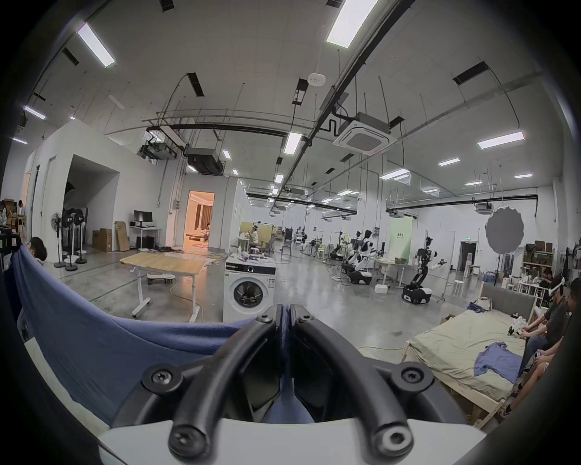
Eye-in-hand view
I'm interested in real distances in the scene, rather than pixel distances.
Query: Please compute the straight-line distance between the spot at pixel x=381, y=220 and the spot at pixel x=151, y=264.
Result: approx. 749 cm
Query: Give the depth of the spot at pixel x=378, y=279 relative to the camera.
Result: approx. 515 cm
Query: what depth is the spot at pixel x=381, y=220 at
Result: approx. 662 cm
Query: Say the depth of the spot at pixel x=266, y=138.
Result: approx. 695 cm
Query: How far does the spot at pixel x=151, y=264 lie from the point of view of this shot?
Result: approx. 147 cm
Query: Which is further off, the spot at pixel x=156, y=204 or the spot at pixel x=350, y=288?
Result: the spot at pixel x=156, y=204
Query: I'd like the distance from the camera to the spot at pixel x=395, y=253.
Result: approx. 468 cm
